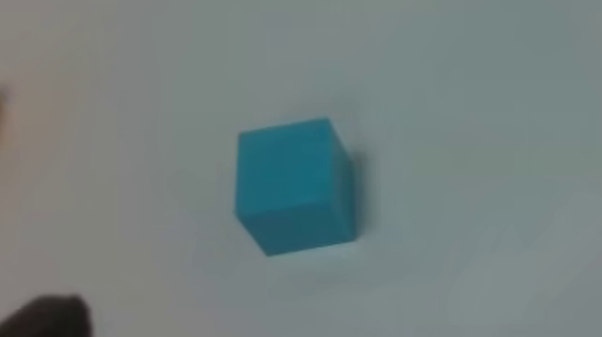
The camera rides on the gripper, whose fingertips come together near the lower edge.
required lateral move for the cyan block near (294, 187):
left
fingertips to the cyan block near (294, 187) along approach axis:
246 mm
